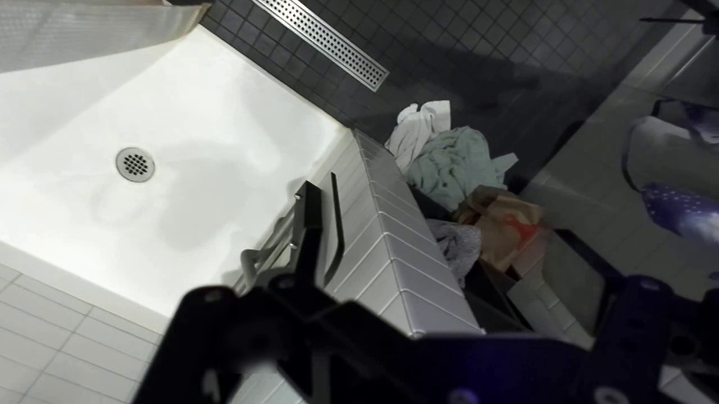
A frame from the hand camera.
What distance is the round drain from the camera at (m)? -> ~1.32m
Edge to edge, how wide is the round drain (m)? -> ~0.12m
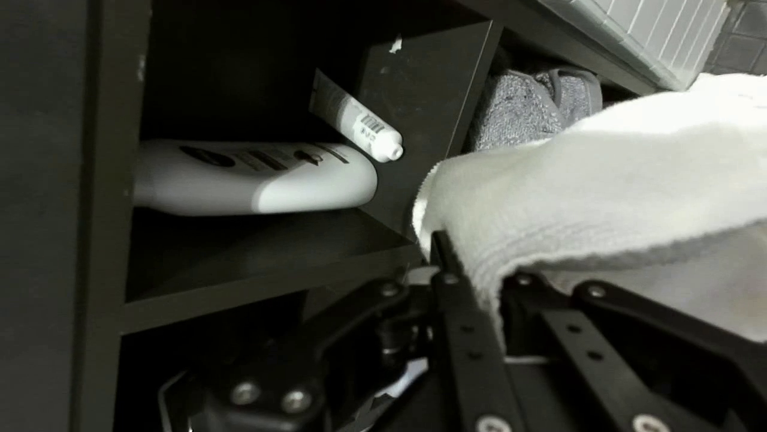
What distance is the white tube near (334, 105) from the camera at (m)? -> ~0.41m
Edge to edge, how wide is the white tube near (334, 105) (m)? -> ~0.03m
